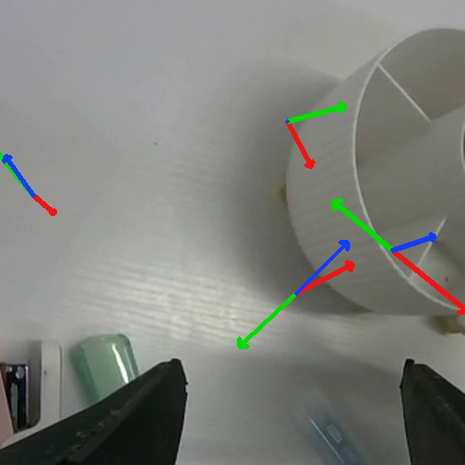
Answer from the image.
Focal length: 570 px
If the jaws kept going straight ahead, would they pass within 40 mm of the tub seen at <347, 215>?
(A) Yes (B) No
B
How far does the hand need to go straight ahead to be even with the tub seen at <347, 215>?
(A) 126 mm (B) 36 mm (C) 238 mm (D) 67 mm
A
